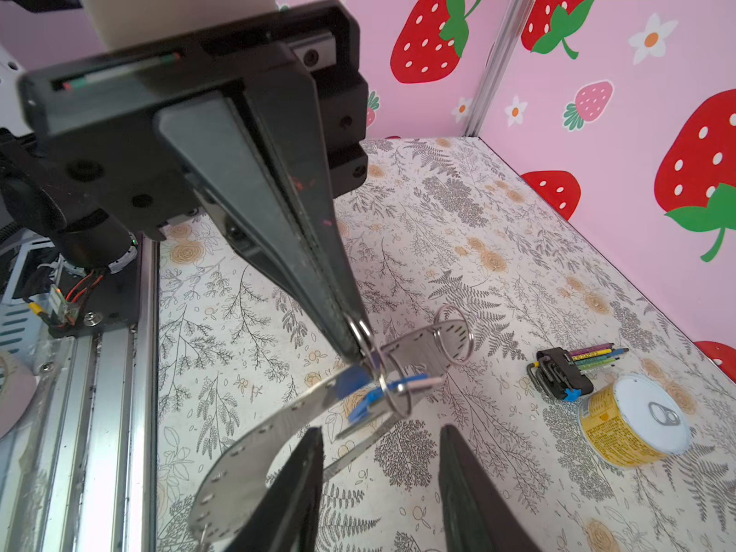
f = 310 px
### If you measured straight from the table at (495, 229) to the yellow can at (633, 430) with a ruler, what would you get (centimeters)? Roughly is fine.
35

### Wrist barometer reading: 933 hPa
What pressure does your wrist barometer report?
933 hPa

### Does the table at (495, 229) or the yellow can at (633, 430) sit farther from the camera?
table

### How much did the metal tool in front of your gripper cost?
Can't tell from the photo

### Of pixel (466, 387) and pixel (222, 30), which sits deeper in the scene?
pixel (466, 387)

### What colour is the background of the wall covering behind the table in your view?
Pink

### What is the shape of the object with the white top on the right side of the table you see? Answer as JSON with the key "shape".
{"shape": "cylinder"}

